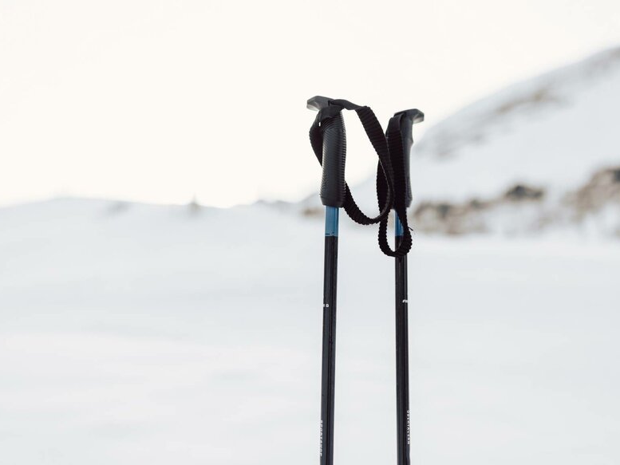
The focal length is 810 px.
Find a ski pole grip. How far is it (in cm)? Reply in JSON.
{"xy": [331, 150], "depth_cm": 100.7}
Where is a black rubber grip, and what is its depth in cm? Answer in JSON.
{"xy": [408, 143], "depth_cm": 105.7}
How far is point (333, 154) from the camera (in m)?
1.006
